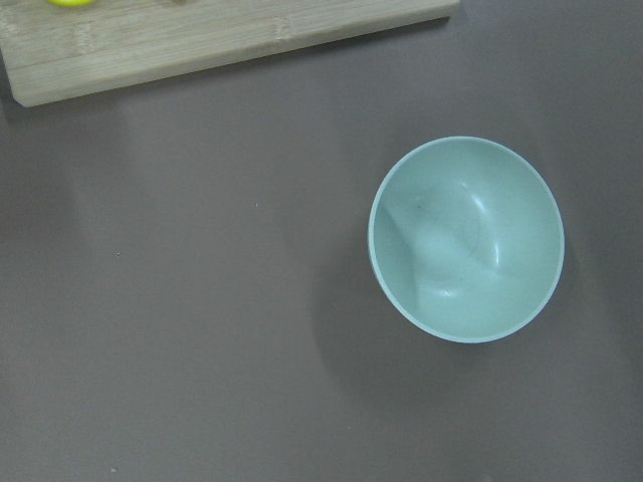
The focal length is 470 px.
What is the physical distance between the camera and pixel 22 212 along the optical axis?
30.7cm

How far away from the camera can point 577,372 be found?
0.363 m

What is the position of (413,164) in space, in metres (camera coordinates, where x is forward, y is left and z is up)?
(0.310, -0.061, 0.052)

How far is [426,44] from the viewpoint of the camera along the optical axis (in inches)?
14.53

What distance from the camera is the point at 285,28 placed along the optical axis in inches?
13.09

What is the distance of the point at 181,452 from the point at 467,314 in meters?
0.215

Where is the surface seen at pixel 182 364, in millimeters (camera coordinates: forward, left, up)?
(315, 94, -82)

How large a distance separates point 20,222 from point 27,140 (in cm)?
5.6

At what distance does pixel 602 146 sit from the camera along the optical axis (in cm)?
38.6

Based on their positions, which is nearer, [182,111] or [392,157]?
[182,111]

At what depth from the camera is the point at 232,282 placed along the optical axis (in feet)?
1.068

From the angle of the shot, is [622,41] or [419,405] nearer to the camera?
[419,405]

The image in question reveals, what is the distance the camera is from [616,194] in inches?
15.14

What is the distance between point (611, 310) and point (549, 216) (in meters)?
0.121

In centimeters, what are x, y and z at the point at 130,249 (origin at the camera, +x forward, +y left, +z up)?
(31.6, 13.0, -0.4)

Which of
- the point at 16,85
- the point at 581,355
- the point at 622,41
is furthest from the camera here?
the point at 622,41

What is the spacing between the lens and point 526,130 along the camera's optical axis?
0.376 m

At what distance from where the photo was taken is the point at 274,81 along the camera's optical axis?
0.345 meters

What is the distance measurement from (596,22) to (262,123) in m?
0.302

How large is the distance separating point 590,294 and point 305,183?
0.798 ft

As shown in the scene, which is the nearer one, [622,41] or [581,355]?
[581,355]

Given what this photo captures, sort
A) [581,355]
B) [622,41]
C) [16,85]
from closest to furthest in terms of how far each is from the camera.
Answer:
[16,85] < [581,355] < [622,41]

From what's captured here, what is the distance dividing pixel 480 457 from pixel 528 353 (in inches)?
3.36
